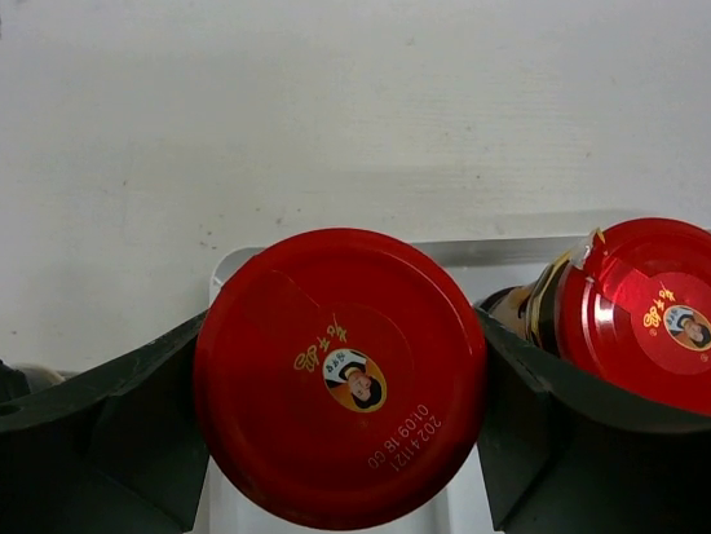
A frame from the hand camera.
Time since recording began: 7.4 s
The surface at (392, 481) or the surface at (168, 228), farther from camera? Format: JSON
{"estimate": "surface at (168, 228)"}
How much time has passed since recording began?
7.4 s
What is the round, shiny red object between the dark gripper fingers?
The lid of a jar
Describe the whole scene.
Seen from above, two dark gripper fingers close around a jar whose red lid has gold writing, a small portrait and a printed date code. A second jar with a similar red lid stands at the right, partly behind a gripper finger. Beneath them is a white tray-like object on a pale, lightly speckled surface.
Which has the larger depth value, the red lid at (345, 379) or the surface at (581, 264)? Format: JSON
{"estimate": "surface at (581, 264)"}
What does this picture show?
A dark gripper holds a red-lidded jar, seen from above, with another red-lidded jar to its right on a pale surface.
